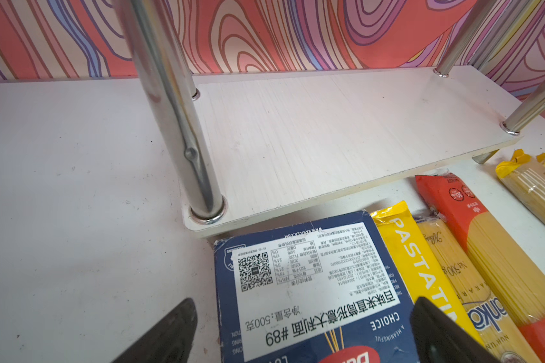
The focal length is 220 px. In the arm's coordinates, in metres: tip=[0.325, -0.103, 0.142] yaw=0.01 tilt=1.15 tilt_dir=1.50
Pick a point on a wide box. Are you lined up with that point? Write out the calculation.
Wide box: pixel (309, 301)
Where the gripper would land, going straight down: (287, 332)
Error right in the image: about 0.015 m
Error up in the image: about 0.018 m
Image right, in the arm's axes = (cos(yaw), sin(yaw)) = (cos(0.01), sin(0.01)) = (1.000, 0.010)
Image up, in the arm's axes = (-sin(yaw), cos(yaw)) = (-0.010, 1.000)
Move = error right * image right + error up * image up = 0.015 * (1.000, 0.010) + 0.018 * (-0.010, 1.000) = (0.015, 0.018) m
New position = tip + move = (0.325, -0.103) + (0.015, 0.018) = (0.340, -0.085) m
Distance to move = sqrt(0.015^2 + 0.018^2) = 0.023 m
Lined up (within 0.02 m)? 0.023 >= 0.02, so no
